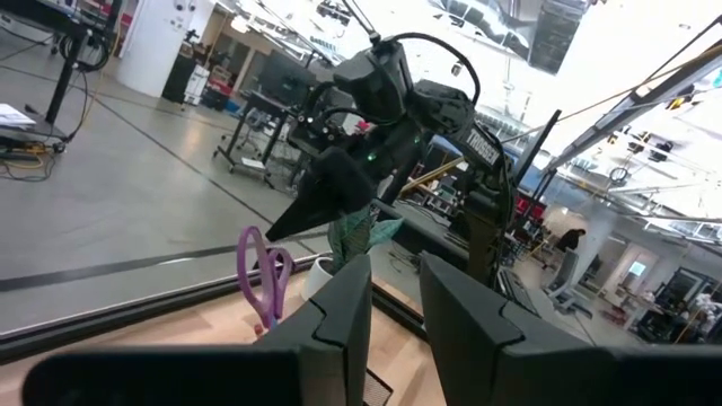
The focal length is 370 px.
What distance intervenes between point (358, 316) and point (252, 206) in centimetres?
392.9

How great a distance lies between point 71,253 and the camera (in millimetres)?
2005

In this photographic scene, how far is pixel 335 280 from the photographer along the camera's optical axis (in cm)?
8.5

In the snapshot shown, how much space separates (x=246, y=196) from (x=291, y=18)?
9.819 ft

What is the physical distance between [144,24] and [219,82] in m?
1.200

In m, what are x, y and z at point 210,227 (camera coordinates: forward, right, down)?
(3.012, -1.272, 0.170)

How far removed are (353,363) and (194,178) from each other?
4186 millimetres

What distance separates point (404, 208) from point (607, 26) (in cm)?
312.1

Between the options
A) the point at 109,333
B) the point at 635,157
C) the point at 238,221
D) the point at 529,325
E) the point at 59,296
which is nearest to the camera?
the point at 529,325

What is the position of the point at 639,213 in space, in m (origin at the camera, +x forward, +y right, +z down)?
(4.483, 3.405, 0.088)

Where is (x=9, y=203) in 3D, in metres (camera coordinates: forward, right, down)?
(2.152, -2.108, -0.018)

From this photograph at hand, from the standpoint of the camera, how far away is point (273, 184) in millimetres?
4712

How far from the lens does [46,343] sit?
14.62 inches

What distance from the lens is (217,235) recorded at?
294.0cm

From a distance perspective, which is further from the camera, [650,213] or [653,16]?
[650,213]

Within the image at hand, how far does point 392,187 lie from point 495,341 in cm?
130.0

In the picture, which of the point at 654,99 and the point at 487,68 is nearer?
the point at 654,99

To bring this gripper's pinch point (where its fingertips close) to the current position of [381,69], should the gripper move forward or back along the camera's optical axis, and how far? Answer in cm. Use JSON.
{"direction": "forward", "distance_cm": 24.0}

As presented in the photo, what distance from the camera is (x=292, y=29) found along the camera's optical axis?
17.715 ft

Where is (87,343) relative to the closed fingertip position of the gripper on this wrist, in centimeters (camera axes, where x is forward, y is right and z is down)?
(29.2, -31.8, 13.3)

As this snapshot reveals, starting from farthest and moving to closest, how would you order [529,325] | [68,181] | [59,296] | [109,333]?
[68,181], [59,296], [109,333], [529,325]

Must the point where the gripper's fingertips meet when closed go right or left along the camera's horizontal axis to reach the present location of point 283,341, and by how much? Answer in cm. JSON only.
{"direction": "left", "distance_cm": 2.3}

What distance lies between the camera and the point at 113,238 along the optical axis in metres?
2.287

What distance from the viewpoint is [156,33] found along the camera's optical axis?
5.088m

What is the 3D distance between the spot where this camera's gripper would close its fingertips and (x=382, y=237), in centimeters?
63.2

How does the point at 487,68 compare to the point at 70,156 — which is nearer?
the point at 70,156

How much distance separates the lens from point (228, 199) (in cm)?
373.9
